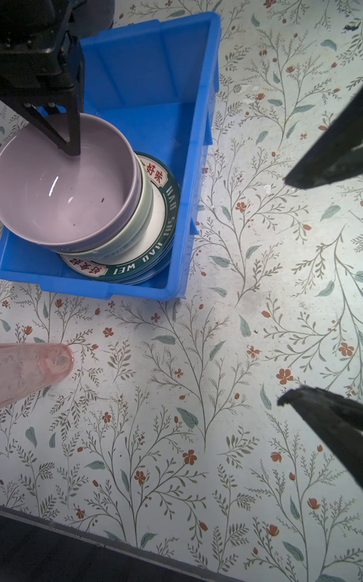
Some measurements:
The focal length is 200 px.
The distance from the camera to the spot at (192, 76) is 31.5 cm.
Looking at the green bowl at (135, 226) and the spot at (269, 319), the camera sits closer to the green bowl at (135, 226).
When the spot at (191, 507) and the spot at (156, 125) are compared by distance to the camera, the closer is the spot at (191, 507).
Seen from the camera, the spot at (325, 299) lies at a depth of 26.9 cm.
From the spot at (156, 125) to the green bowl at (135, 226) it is 25.4 cm.
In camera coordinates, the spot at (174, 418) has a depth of 29.1 cm.
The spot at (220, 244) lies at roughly 31.0 cm from the camera.
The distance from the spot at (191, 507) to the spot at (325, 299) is 31.9 cm.
